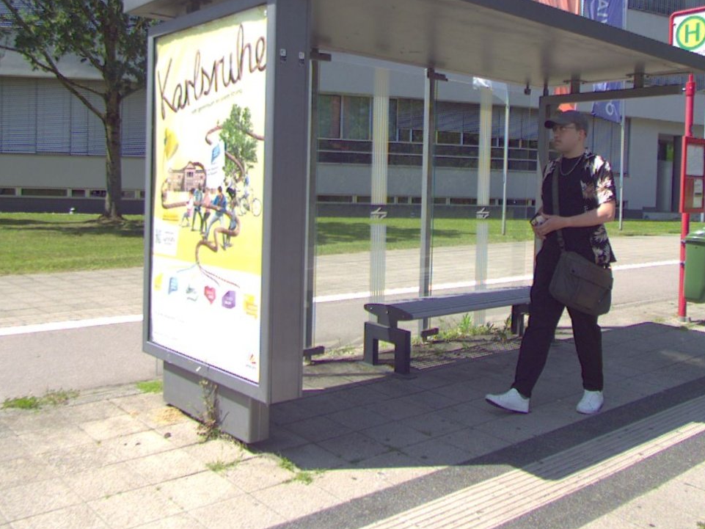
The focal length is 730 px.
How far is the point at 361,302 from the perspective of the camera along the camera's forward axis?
310 inches

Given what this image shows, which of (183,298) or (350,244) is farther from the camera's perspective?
(350,244)

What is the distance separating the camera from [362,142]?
28.8 m

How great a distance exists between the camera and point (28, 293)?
7.47 meters

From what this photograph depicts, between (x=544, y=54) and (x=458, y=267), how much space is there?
587 centimetres

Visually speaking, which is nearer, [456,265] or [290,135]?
[290,135]

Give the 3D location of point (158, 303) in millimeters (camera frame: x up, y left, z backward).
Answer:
(-215, 1140, -4256)

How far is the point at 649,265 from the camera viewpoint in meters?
12.3

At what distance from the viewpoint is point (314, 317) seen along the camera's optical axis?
6932 mm

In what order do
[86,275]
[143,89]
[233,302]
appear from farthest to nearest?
[143,89]
[86,275]
[233,302]

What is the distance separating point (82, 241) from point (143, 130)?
1525 cm

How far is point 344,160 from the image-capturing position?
93.9 ft

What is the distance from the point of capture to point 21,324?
6.06 metres

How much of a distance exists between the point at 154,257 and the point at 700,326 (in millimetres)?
5403

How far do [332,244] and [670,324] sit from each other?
7.27 metres

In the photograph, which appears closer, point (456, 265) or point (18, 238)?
point (456, 265)

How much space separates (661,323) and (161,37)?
18.0 ft

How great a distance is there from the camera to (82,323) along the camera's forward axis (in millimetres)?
6245

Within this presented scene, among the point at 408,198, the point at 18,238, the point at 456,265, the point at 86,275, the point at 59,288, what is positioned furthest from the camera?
the point at 408,198

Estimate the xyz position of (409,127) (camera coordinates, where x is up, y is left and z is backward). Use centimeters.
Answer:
(538, -232, -2942)

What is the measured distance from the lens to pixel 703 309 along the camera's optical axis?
8.15 meters

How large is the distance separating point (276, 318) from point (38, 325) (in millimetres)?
2084

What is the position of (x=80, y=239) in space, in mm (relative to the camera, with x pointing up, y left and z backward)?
(416, 4706, -12438)
